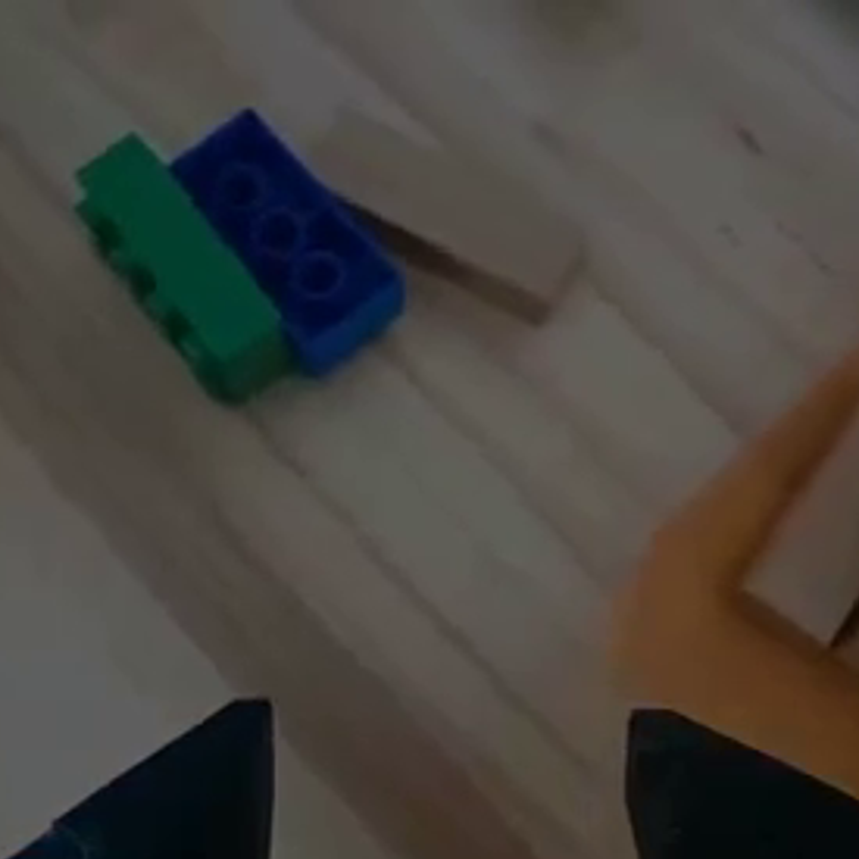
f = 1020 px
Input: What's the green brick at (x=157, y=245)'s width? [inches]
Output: 1.0
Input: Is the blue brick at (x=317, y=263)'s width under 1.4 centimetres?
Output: no
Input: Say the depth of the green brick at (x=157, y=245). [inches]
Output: 9.8
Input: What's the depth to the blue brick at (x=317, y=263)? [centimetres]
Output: 25.7
